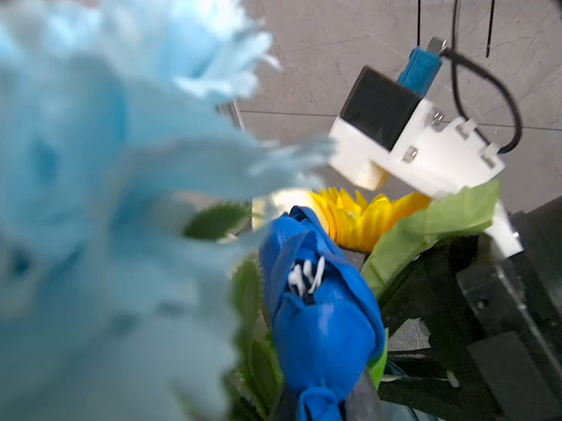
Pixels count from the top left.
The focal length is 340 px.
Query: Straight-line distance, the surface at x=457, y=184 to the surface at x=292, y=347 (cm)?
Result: 9.6
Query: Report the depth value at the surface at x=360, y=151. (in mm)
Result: 142
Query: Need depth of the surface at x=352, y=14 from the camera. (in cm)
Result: 39.4
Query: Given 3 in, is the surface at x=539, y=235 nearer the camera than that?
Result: no
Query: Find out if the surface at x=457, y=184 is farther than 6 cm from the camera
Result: yes
